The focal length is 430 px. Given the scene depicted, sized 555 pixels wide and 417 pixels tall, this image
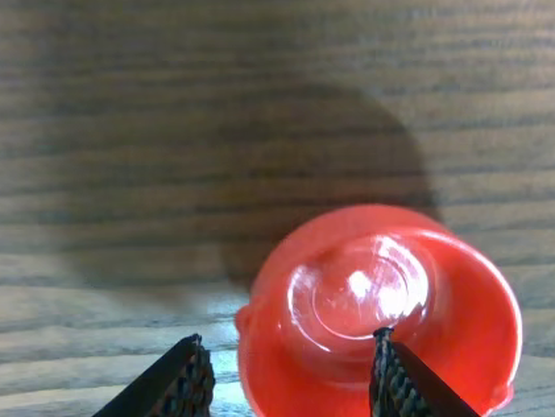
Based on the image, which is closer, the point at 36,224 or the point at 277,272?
the point at 277,272

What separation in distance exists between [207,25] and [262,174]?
0.041m

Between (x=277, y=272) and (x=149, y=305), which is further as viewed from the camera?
(x=149, y=305)

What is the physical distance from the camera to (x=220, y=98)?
0.375ft

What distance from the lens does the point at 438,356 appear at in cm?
11.6

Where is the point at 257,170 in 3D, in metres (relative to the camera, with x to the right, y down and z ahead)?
(-0.005, -0.010, 0.118)

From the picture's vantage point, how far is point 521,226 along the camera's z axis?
125 millimetres

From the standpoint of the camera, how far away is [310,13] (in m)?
0.111

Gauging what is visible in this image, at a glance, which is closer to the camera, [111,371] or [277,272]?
[277,272]

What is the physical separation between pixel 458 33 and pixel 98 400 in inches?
5.81

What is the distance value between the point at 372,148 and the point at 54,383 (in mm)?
115

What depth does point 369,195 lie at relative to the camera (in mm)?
121

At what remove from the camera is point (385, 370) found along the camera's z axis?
0.091 m

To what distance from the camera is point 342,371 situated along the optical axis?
0.123 metres

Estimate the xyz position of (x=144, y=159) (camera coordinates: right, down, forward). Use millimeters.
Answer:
(-36, -13, 117)

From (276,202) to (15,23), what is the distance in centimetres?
8.0

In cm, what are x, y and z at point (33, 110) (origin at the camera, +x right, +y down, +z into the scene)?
(-6.3, -2.5, 11.3)

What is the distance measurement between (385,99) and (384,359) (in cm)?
6.8

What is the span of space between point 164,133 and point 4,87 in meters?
0.041

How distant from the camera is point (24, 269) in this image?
0.121 meters

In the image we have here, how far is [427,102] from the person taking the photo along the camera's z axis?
11.7 centimetres
